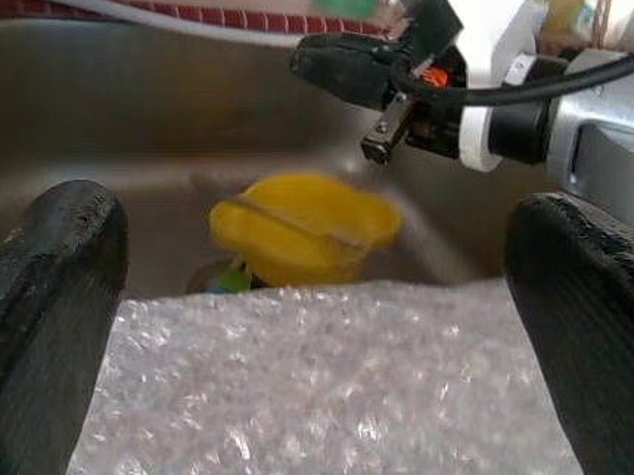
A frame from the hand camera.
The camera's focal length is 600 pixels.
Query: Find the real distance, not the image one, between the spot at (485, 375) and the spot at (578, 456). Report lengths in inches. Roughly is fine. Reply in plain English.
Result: It comes to 4 inches.
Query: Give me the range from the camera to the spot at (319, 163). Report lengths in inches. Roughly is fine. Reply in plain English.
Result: It's 23 inches away.
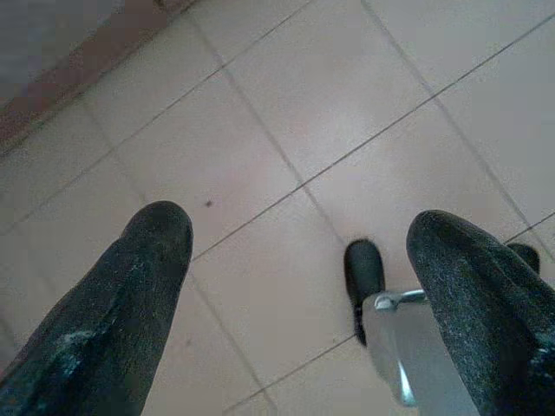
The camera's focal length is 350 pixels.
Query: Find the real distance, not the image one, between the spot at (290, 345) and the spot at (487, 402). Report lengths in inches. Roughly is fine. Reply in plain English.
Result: It comes to 26 inches.
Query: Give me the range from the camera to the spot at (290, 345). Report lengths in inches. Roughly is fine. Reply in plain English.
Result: It's 27 inches away.
